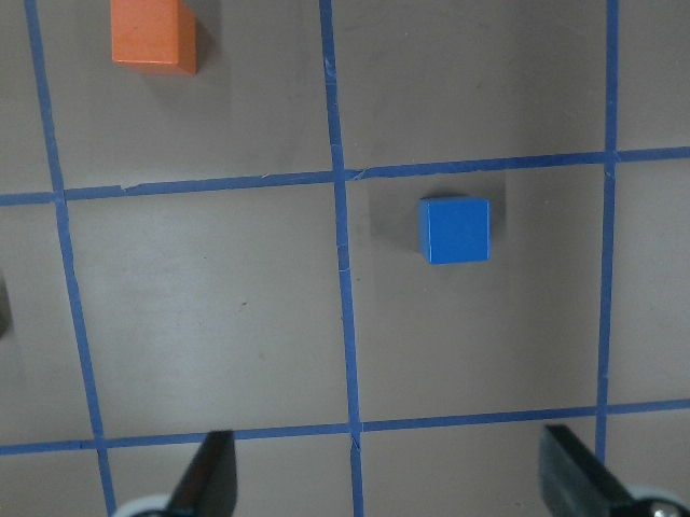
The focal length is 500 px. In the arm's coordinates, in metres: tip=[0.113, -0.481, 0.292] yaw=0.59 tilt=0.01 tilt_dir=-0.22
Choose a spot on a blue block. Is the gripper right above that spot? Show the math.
Blue block: at (454, 223)
Going straight down, the gripper lands at: (358, 283)
Offset right in the image ≈ 0.076 m
Offset up in the image ≈ 0.055 m
Image right, in the arm's axes = (cos(yaw), sin(yaw)) = (cos(0.59), sin(0.59)) = (0.831, 0.556)
Image up, in the arm's axes = (-sin(yaw), cos(yaw)) = (-0.556, 0.831)
Move = offset right × image right + offset up × image up = 0.076 × (0.831, 0.556) + 0.055 × (-0.556, 0.831) = (0.033, 0.088) m
Goal = tip + move = (0.113, -0.481) + (0.033, 0.088) = (0.146, -0.393) m
Length of the move = √(0.033² + 0.088²) = 0.094 m
Lined up (within 0.02 m)? 0.094 ≥ 0.02, so no
